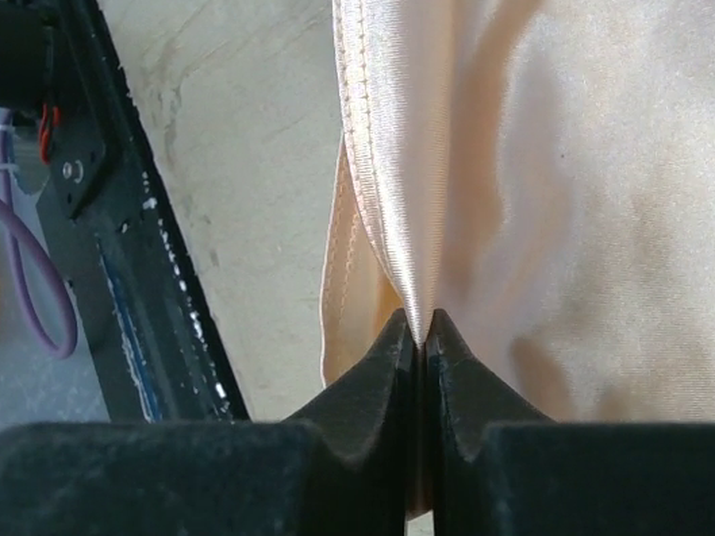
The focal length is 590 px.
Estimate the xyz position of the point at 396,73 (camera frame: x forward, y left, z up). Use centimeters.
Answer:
(14.3, -1.0, 4.8)

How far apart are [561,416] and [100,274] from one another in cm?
29.1

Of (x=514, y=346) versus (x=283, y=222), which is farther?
(x=283, y=222)

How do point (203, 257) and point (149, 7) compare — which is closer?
point (203, 257)

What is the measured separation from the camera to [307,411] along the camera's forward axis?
0.276 ft

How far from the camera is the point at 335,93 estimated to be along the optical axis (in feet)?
0.74

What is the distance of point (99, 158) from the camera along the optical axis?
0.34m

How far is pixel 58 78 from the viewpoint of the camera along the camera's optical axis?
14.67 inches

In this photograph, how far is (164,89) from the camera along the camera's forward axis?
31.6cm

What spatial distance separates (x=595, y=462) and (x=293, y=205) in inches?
8.68

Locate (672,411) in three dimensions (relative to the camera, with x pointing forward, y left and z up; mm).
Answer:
(141, -80, -37)

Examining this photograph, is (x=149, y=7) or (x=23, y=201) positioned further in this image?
(x=23, y=201)

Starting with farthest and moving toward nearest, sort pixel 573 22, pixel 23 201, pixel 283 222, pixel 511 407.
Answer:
pixel 23 201, pixel 283 222, pixel 573 22, pixel 511 407

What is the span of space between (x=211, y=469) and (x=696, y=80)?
14.8 cm

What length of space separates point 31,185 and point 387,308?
1.188ft

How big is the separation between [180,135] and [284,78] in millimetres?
85

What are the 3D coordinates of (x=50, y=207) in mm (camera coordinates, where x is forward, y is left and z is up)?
(409, 200, 40)

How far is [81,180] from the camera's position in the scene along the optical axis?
0.36 metres

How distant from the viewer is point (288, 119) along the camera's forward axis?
0.806 feet

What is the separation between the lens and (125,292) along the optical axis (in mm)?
346

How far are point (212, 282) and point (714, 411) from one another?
0.22 meters

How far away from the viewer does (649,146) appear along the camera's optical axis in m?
0.14

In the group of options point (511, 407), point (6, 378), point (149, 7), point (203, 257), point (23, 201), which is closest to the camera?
point (511, 407)
